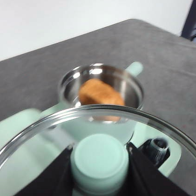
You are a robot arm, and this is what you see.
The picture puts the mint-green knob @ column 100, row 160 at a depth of 0.099 meters.
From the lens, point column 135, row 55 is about 0.776 meters away.
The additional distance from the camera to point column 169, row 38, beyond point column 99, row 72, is 0.455 meters.
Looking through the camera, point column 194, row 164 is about 0.445 meters away.
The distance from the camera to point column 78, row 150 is 0.104 meters.
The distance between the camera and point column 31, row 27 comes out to 0.687 meters.
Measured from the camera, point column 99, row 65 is 0.448 meters away.
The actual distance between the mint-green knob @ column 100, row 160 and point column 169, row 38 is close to 0.908 meters.
